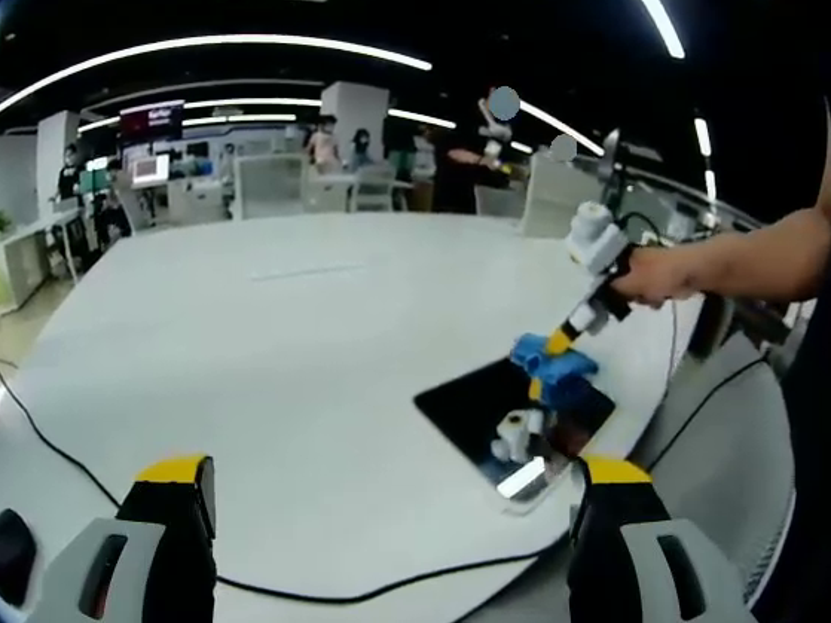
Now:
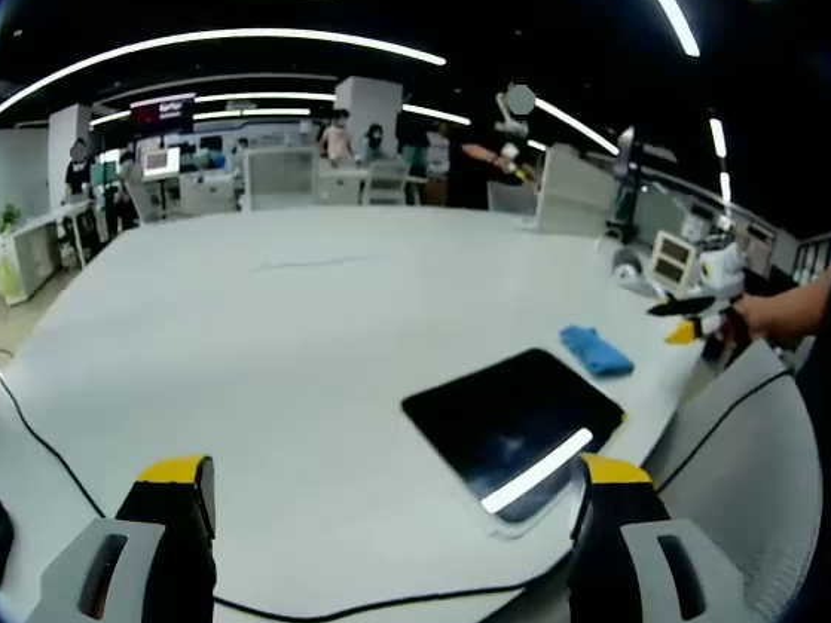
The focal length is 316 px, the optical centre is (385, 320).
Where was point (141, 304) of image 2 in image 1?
[146, 311]
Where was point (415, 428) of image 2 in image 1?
[428, 422]
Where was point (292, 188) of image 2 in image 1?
[282, 194]
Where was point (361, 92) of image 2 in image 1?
[348, 98]
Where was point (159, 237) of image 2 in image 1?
[154, 245]
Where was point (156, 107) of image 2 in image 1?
[146, 114]
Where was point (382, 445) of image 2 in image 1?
[398, 437]
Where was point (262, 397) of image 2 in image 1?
[280, 398]
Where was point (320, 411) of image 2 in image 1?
[337, 409]
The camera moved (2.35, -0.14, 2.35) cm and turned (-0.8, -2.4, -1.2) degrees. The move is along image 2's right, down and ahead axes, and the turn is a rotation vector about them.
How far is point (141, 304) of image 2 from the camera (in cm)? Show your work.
Same point in image 1: (146, 311)
Lens distortion: too large to triangulate
Depth ≈ 40.2 cm
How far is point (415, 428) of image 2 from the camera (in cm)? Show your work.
Same point in image 1: (428, 422)
Lens distortion: small
Corrected for the turn = (428, 422) rotated by (0.8, 2.4, 1.2) degrees = (439, 419)
Shift in x = 439 - 415 = 24 px
Pixels from centre = 439 - 385 = 54 px
Depth = (focal length · move right - pixels from centre · move ahead) / shift = (316 · 2.35 - 54 · 2.35) / 24 = (742.6 - 126.9) / 24 = 615.7 / 24 = 25.7 cm
